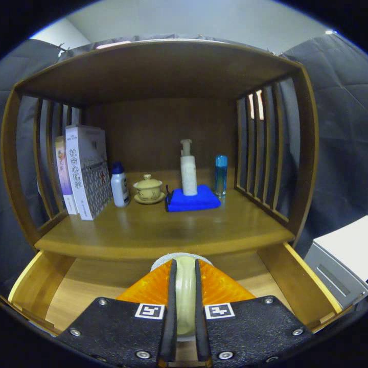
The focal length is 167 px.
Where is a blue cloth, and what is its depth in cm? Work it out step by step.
Location: (193, 201)
Opposite edges: (169, 201), (215, 195)
Size in the image = sqrt((215 - 169)**2 + (201 - 195)**2) = 46 px
Physical size ~ 12.7 cm
Depth = focal length * physical size / size in the image = 167 * 12.7 / 46 = 46.1 cm
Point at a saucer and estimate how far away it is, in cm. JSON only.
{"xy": [149, 201], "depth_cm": 44.4}
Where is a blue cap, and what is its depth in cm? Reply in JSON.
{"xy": [118, 167], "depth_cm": 40.8}
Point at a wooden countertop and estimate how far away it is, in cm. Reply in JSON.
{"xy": [159, 233], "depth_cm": 31.1}
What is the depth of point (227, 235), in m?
0.295
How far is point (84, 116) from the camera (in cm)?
44.4
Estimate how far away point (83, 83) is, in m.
0.240
